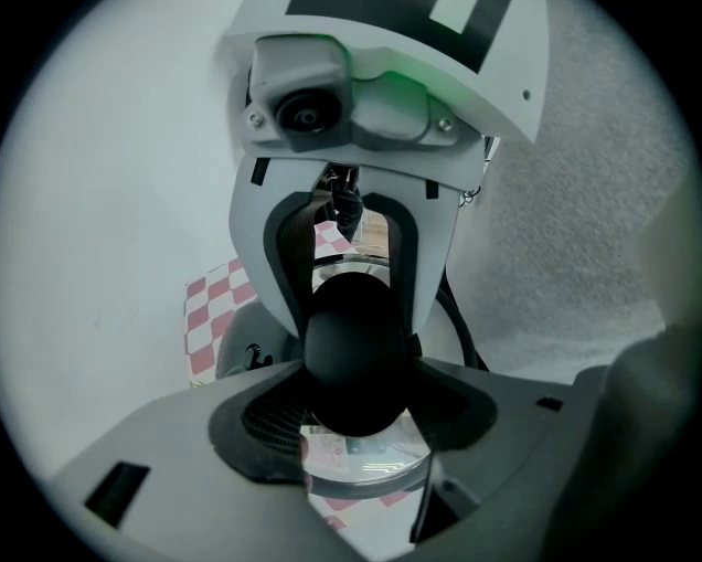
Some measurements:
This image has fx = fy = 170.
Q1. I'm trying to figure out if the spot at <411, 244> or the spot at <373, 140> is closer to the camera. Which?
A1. Going with the spot at <373, 140>.

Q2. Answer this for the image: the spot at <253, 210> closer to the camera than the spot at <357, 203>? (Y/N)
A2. Y

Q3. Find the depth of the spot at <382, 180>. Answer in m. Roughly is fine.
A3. Somewhere near 0.07m.

